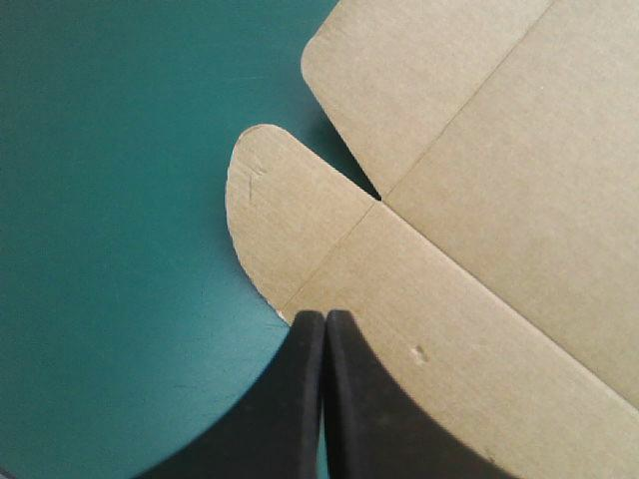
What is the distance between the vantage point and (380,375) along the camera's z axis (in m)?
0.09

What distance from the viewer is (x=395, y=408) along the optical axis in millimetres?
78

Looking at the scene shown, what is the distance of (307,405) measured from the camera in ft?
0.26

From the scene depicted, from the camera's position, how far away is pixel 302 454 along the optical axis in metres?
0.06

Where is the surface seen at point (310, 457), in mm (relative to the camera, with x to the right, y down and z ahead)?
(-1, 31, 64)

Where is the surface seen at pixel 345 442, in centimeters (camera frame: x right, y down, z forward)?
(0.4, 3.1, 6.9)

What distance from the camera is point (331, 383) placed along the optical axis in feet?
0.31

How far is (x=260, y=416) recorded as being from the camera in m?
0.07

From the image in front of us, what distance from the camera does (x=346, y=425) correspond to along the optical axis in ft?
0.24

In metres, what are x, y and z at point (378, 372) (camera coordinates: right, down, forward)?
(0.011, 0.028, 0.090)

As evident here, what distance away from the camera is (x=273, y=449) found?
0.07m

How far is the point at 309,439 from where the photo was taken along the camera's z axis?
0.07 meters
